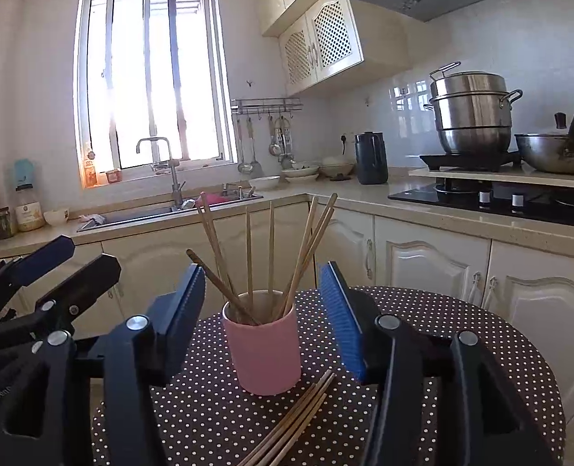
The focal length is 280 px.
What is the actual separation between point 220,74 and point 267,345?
1.61 meters

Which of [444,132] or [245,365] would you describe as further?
[444,132]

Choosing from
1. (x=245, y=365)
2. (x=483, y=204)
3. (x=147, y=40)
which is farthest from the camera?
(x=147, y=40)

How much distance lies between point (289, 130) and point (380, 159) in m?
0.72

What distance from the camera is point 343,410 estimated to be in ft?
0.85

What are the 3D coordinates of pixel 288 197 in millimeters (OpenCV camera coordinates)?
(6, -144, 1126)

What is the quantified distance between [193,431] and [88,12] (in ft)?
6.76

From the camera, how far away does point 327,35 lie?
3.562 feet

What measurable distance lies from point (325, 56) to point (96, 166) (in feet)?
4.42

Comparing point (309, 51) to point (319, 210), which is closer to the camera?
point (319, 210)

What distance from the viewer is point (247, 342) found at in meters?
0.26

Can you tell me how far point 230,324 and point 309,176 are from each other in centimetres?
136.0

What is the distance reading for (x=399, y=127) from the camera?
4.219 feet

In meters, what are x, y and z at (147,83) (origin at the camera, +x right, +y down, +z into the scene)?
(-0.798, -0.846, 1.306)

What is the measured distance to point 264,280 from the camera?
114.8 cm

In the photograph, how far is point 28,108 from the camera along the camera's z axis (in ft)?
2.98

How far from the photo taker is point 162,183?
138.4cm

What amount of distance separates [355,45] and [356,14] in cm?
14.6

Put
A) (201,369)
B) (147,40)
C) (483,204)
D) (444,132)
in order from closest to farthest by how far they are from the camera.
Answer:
(201,369) → (483,204) → (444,132) → (147,40)

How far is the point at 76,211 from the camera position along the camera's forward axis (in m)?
1.17

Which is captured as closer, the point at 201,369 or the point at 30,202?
the point at 201,369

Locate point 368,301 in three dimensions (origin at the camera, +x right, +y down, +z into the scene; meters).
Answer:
(0.030, 0.025, 0.097)

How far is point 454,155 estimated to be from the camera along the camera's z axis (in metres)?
0.69
